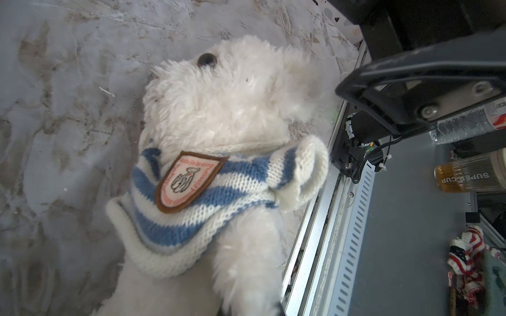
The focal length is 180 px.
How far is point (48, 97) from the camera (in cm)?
18.7
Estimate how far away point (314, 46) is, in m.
0.402
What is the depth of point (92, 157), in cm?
19.0
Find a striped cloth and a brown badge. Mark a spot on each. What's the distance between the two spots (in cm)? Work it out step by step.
Striped cloth: at (280, 178), depth ≈ 8.9 cm
Brown badge: at (194, 169), depth ≈ 9.7 cm
Difference across the image ≈ 4.6 cm
Depth difference = 9.7 - 8.9 = 0.8 cm
Total distance = sqrt(difference across the image^2 + depth difference^2) = sqrt(4.6^2 + 0.8^2) = 4.7 cm
